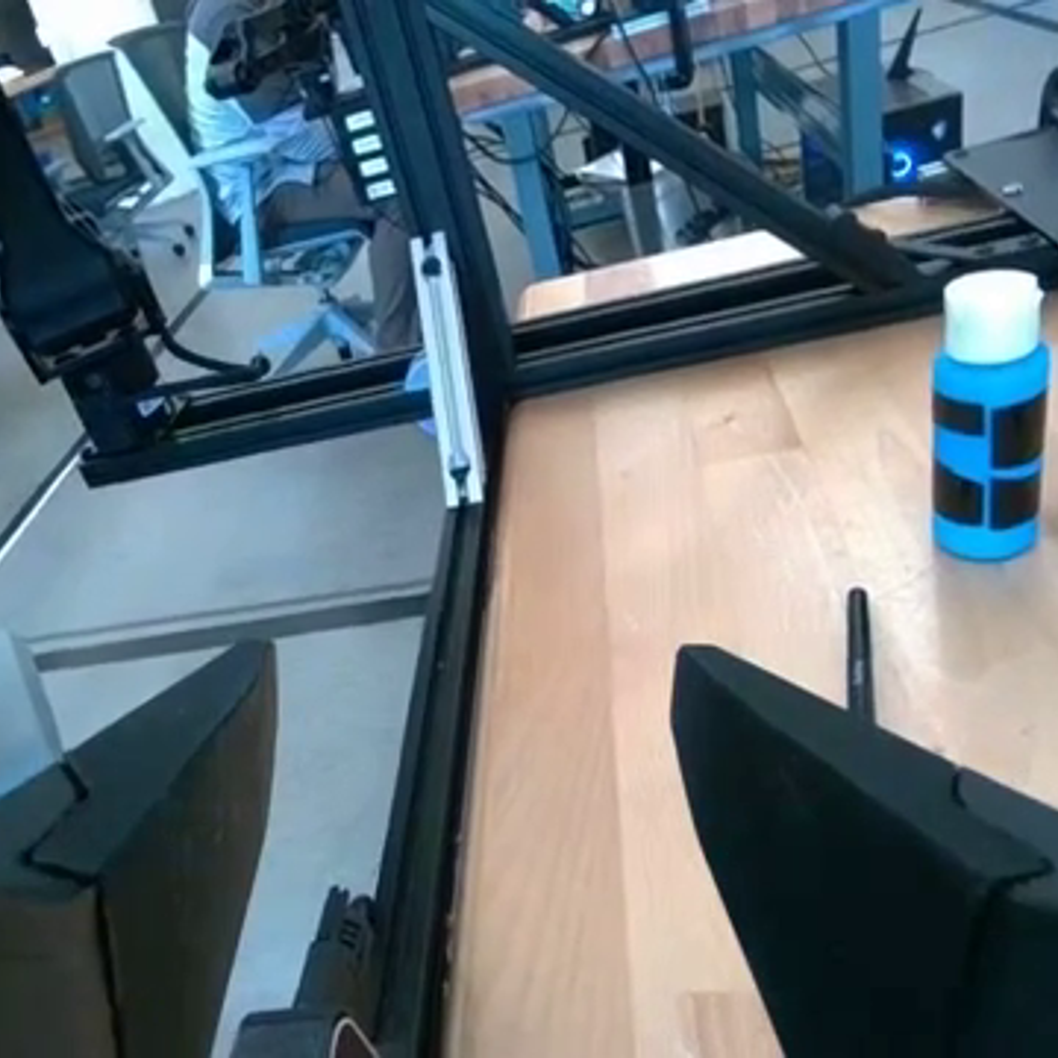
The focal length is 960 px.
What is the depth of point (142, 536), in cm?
238.9
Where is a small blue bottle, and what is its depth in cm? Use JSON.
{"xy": [991, 362], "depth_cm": 30.8}
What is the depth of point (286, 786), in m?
1.472
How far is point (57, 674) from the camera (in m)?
1.980
